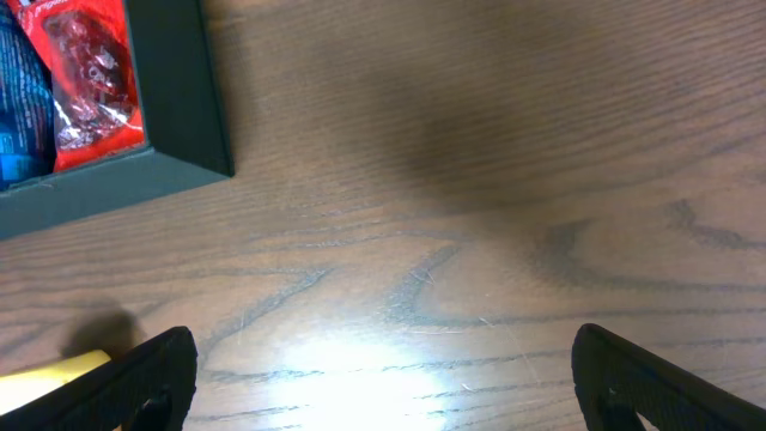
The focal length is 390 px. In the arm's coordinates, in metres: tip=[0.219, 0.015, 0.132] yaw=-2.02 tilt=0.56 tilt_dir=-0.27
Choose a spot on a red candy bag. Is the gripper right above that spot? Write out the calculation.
Red candy bag: pixel (76, 29)
Spot straight below the gripper: (406, 300)
Error right in the picture ≈ -0.193 m
Error up in the picture ≈ 0.158 m
Picture right, in the arm's axes = (cos(yaw), sin(yaw)) = (cos(-2.02), sin(-2.02)) = (-0.434, -0.901)
Picture up, in the arm's axes = (-sin(yaw), cos(yaw)) = (0.901, -0.434)
Move = error right × picture right + error up × picture up = -0.193 × (-0.434, -0.901) + 0.158 × (0.901, -0.434) = (0.226, 0.105) m
Goal = tip + move = (0.219, 0.015) + (0.226, 0.105) = (0.445, 0.120) m
Length of the move = √(0.226² + 0.105²) = 0.249 m
Lined up (within 0.02 m)? 0.249 ≥ 0.02, so no
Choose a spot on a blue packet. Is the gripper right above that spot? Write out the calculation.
Blue packet: pixel (28, 150)
Spot straight below the gripper: (406, 300)
Error right in the picture ≈ -0.238 m
Error up in the picture ≈ 0.092 m
Picture right, in the arm's axes = (cos(yaw), sin(yaw)) = (cos(-2.02), sin(-2.02)) = (-0.434, -0.901)
Picture up, in the arm's axes = (-sin(yaw), cos(yaw)) = (0.901, -0.434)
Move = error right × picture right + error up × picture up = -0.238 × (-0.434, -0.901) + 0.092 × (0.901, -0.434) = (0.186, 0.175) m
Goal = tip + move = (0.219, 0.015) + (0.186, 0.175) = (0.405, 0.190) m
Length of the move = √(0.186² + 0.175²) = 0.255 m
Lined up (within 0.02 m)? 0.255 ≥ 0.02, so no
